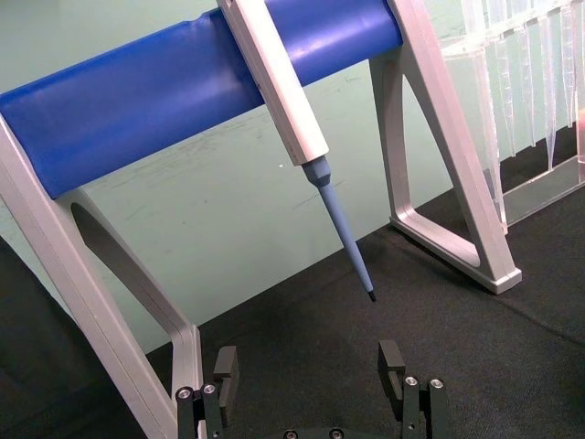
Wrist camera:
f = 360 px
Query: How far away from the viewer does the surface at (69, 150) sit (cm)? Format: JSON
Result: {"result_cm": 23.4}
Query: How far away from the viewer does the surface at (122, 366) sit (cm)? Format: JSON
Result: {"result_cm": 24.7}
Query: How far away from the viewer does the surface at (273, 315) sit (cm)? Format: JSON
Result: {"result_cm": 38.3}
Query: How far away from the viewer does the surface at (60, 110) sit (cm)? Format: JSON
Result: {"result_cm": 23.0}
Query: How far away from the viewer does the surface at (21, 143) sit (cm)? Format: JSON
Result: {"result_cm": 23.0}
